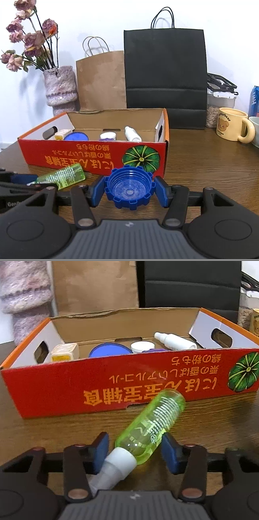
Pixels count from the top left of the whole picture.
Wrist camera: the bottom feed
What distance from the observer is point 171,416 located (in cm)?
16.4

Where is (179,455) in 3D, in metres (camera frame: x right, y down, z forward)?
(0.027, 0.035, 0.099)

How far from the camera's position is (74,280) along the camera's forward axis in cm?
40.0

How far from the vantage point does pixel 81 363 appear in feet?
0.587

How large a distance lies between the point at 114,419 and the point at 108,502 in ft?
0.512

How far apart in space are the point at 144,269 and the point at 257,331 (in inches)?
12.59

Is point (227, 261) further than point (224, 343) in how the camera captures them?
Yes

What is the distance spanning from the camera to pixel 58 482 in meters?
0.147

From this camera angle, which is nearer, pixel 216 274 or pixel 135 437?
pixel 135 437

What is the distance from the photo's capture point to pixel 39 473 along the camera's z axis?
0.073m

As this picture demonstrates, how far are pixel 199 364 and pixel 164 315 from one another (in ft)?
0.745

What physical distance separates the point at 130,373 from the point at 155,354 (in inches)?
1.22

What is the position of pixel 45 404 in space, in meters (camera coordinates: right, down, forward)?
(-0.094, 0.016, 0.203)

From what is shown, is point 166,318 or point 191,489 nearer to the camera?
point 191,489

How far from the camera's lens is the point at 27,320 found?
387mm

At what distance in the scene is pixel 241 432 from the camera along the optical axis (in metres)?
0.183

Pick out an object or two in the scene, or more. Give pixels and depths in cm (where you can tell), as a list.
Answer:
- white bottle (175, 341): 33.2 cm
- blue disc (109, 350)
- green spray bottle (153, 423): 15.2 cm
- small yellow box (64, 352): 29.1 cm
- red cardboard box (137, 381): 20.1 cm

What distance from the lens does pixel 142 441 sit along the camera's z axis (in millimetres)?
139
